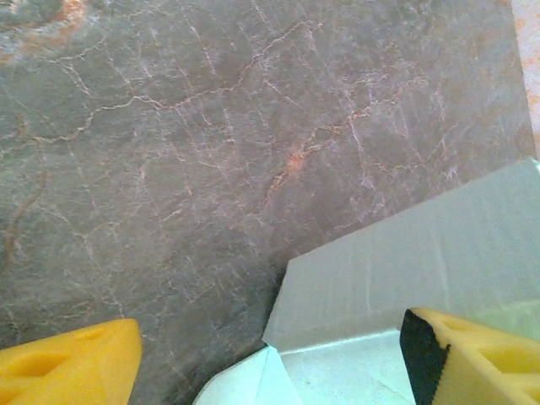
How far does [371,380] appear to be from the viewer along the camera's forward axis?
11.6 cm

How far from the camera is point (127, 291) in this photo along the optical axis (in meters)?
0.117

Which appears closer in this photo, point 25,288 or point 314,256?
point 25,288

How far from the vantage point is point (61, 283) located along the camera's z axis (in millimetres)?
105

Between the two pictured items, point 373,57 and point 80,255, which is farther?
point 373,57

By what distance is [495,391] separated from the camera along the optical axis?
0.056 metres

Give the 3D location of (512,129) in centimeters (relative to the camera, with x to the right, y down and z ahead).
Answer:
(34.4, -10.3, 45.8)

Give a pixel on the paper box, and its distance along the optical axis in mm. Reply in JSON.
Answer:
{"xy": [405, 253], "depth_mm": 113}

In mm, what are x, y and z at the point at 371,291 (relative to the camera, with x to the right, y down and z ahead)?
(36, 30, 113)

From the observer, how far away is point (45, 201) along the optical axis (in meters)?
0.104

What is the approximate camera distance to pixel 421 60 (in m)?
0.291

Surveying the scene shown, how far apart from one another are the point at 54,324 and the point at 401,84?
27.0 cm

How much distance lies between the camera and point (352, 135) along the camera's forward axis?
213mm

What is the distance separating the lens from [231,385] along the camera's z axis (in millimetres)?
134

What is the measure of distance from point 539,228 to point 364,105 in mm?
158

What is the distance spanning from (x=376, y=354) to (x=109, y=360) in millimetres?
79

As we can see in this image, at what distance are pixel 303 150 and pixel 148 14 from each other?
96 millimetres

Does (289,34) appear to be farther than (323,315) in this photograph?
Yes
